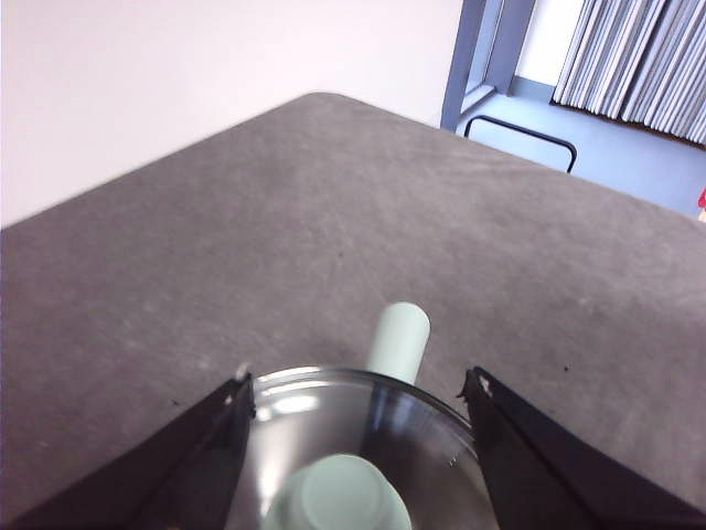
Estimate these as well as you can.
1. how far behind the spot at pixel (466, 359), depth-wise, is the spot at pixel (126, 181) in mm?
around 150 millimeters
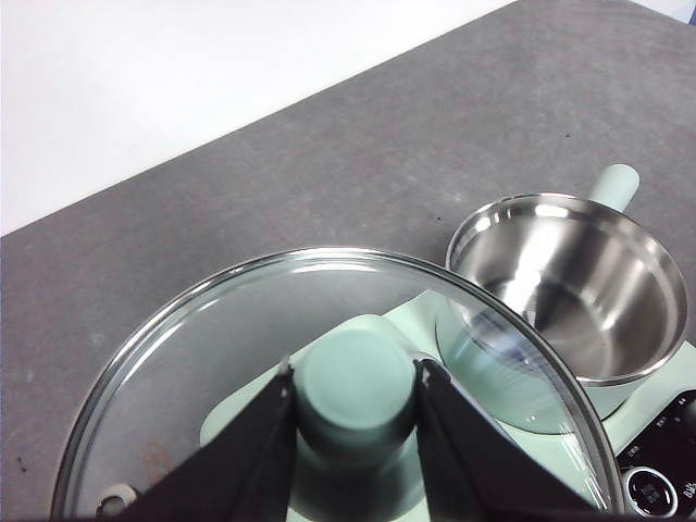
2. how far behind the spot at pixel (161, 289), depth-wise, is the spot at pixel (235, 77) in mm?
around 105 millimeters
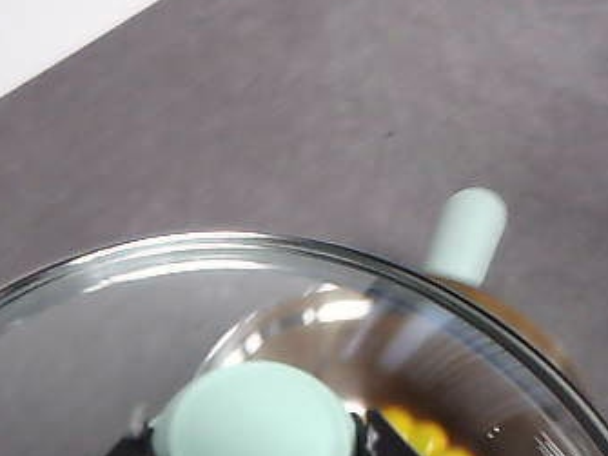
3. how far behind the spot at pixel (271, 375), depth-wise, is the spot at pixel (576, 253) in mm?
around 442 millimeters
